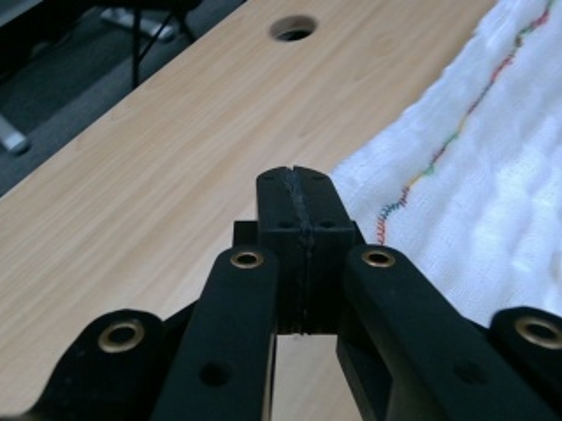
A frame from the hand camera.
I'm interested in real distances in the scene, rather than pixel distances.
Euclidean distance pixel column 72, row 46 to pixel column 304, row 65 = 2.0 metres
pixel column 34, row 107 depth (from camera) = 1.6 metres
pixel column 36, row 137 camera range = 1.5 metres
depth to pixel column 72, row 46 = 1.8 metres
